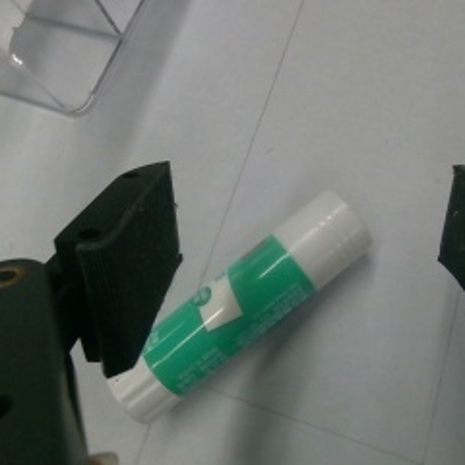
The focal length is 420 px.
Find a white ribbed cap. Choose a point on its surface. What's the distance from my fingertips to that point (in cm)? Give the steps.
Where the fingertips would meet: at (301, 214), depth: about 10.8 cm
White ribbed cap: at (324, 237), depth: about 13.8 cm
Forward = object depth - fingertip depth = 13.8 - 10.8 = 3.0 cm
Right of the fingertips: about 0.9 cm
Down from the fingertips: about 0.6 cm
Straight-line distance = sqrt(forward^2 + right^2 + down^2) = sqrt(3.0^2 + 0.9^2 + 0.6^2) = 3.2 cm
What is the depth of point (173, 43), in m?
0.19
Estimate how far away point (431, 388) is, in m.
0.14
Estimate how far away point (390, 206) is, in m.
0.16
